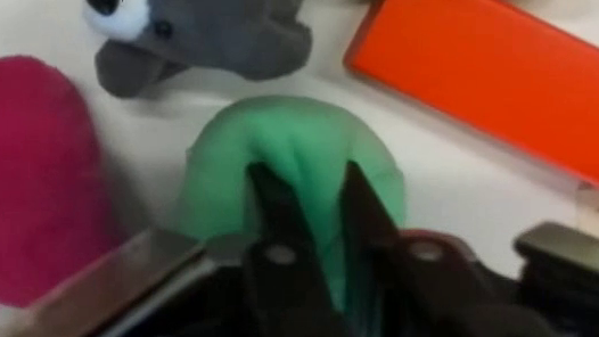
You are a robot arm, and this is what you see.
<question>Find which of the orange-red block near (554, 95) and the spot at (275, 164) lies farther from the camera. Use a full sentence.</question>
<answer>Comparing how far the orange-red block near (554, 95) and the spot at (275, 164) are from the camera, the farther is the orange-red block near (554, 95).</answer>
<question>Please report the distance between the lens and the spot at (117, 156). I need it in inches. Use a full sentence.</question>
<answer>The spot at (117, 156) sits 8.5 inches from the camera.</answer>
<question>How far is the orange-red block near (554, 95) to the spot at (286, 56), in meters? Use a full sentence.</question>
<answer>In the real scene, the orange-red block near (554, 95) and the spot at (286, 56) are separated by 0.076 meters, point to point.</answer>
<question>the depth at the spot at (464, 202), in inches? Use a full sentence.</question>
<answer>The range from the camera to the spot at (464, 202) is 8.9 inches.</answer>
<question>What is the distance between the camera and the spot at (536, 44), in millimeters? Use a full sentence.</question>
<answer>Measured from the camera, the spot at (536, 44) is 206 millimeters away.</answer>
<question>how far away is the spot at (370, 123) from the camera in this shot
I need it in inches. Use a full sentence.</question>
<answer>From the viewpoint of this photo, the spot at (370, 123) is 8.6 inches away.</answer>
